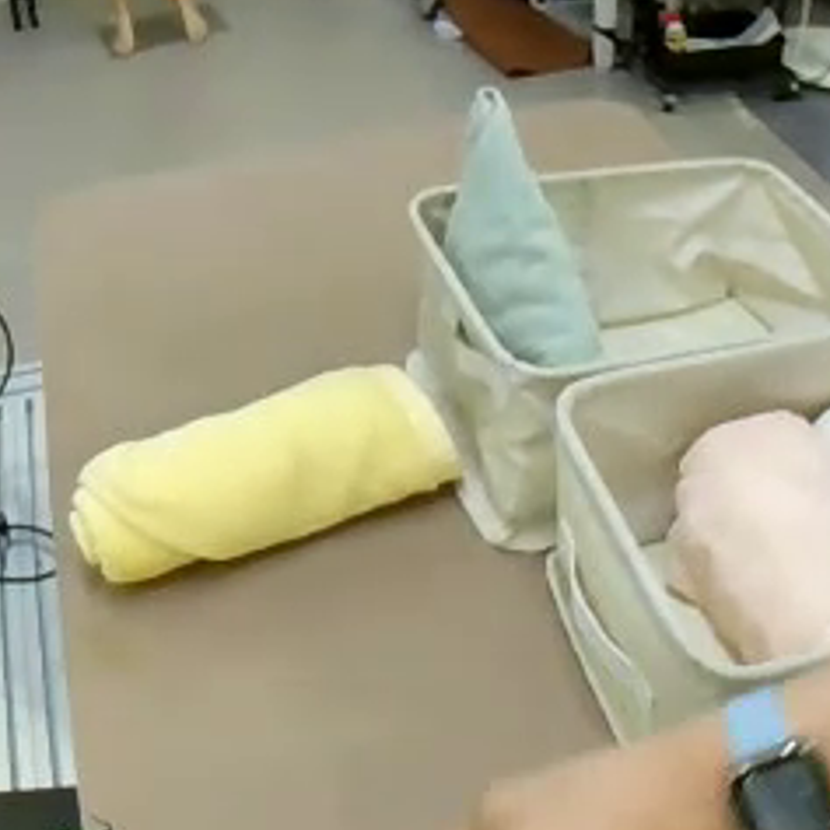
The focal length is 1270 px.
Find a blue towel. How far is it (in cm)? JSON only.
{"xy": [509, 253], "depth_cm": 78.0}
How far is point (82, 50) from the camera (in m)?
3.610
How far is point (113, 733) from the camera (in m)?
0.671
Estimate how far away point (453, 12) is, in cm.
355.6
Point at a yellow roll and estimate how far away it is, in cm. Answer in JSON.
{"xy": [355, 439], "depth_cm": 75.5}
